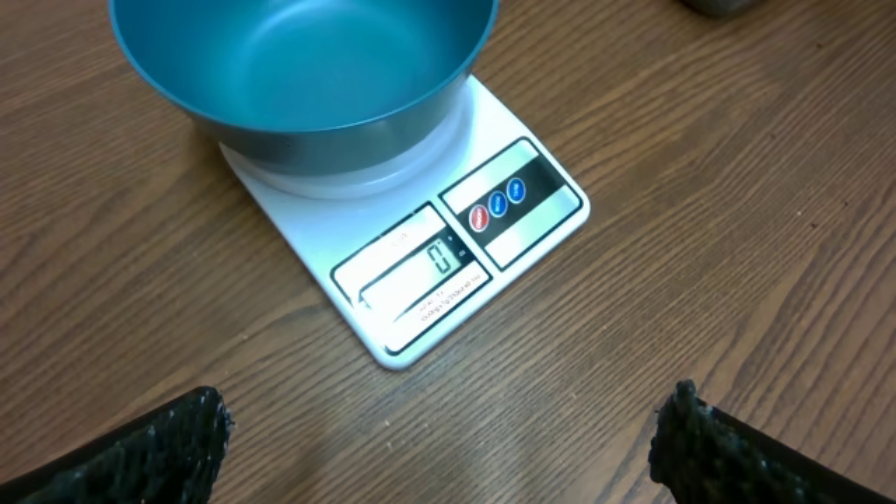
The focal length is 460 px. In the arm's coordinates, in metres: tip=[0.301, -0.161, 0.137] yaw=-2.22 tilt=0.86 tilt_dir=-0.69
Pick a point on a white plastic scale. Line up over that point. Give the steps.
White plastic scale: at (415, 233)
Where the gripper would land: (431, 433)
Offset right in the picture ~ -0.012 m
Offset up in the picture ~ 0.100 m
Picture right, in the arm's axes = (cos(yaw), sin(yaw)) = (cos(-2.22), sin(-2.22)) = (-0.605, -0.797)
Picture up, in the arm's axes = (-sin(yaw), cos(yaw)) = (0.797, -0.605)
Move = offset right * picture right + offset up * picture up = -0.012 * (-0.605, -0.797) + 0.100 * (0.797, -0.605) = (0.087, -0.051) m
Target = tip + move = (0.301, -0.161) + (0.087, -0.051) = (0.388, -0.212) m
Distance to move = sqrt(0.087**2 + (-0.051)**2) = 0.101 m
Lined up to begin with (within 0.02 m)? 0.101 >= 0.02, so no
